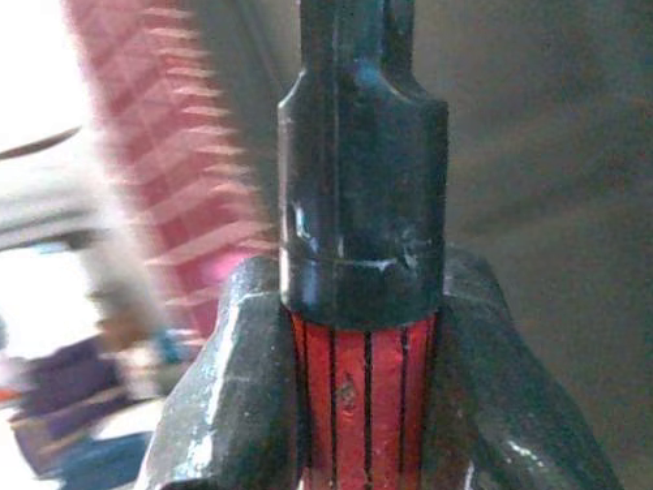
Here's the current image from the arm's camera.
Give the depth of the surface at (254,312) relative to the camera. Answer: 7.1 centimetres.
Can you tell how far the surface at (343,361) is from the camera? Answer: 6.9 centimetres.
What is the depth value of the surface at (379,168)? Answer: 6.2 centimetres.
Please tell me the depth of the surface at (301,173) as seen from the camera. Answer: 6.4 centimetres.
